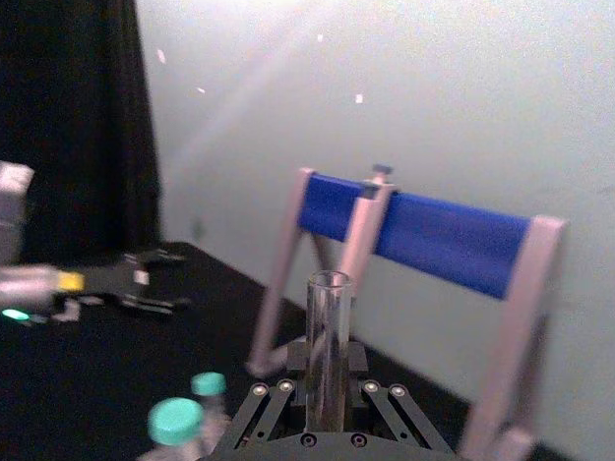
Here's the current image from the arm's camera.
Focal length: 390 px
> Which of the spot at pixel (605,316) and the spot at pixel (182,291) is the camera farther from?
the spot at pixel (182,291)
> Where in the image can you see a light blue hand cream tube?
not found
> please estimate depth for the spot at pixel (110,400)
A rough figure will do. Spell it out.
forty-seven centimetres
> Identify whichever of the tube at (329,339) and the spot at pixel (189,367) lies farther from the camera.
the spot at pixel (189,367)
